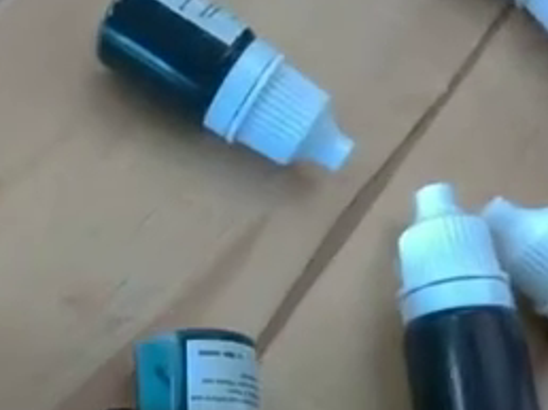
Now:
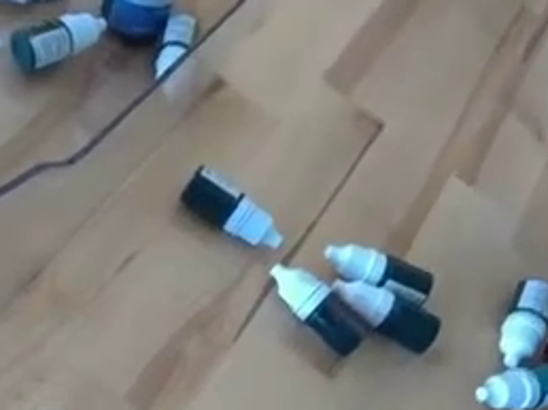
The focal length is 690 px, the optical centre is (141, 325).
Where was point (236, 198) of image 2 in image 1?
[232, 48]
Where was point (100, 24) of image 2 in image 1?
out of view
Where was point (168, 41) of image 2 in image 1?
out of view
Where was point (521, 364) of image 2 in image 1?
out of view
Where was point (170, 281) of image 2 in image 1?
[61, 266]
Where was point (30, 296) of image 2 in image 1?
out of view
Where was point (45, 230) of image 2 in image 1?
out of view
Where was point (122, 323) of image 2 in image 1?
out of view
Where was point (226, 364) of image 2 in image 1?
out of view
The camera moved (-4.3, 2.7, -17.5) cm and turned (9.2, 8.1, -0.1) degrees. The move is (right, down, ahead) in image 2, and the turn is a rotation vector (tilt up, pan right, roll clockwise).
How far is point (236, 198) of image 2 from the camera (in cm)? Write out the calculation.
In image 1: (232, 48)
Lens distortion: small
With the camera's turn undone = (232, 48) rotated by (-9.2, -8.1, 0.1) degrees = (132, 172)
Shift in x = 132 - 236 = -104 px
Pixels from centre = 132 - 141 = -9 px
Depth = (focal length * move right - pixels from centre * move ahead) / shift = (690 * (-4.3) - (-9) * (-17.5)) / (-104) = (-2967 - 157.5) / (-104) = -3124.5 / (-104) = 30.0 cm
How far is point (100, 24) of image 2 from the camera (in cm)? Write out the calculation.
In image 1: out of view, so can't triangulate
Depth: about 33.3 cm
